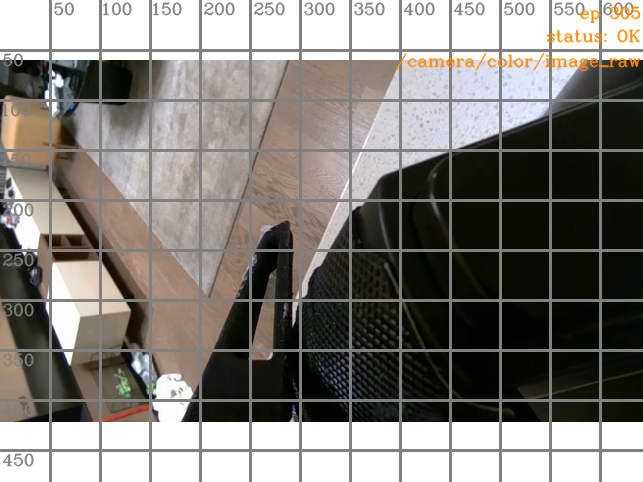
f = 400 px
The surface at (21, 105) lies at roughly 3.24 m from the camera.
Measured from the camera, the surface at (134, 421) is 2.28 m away.
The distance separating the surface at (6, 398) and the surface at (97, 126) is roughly 2.05 m.
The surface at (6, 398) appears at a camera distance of 2.08 m.
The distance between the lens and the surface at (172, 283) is 2.34 m.
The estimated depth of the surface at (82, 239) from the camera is 3.12 m.
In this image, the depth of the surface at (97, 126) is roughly 3.07 m.
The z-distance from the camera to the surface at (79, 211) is 3.46 m.
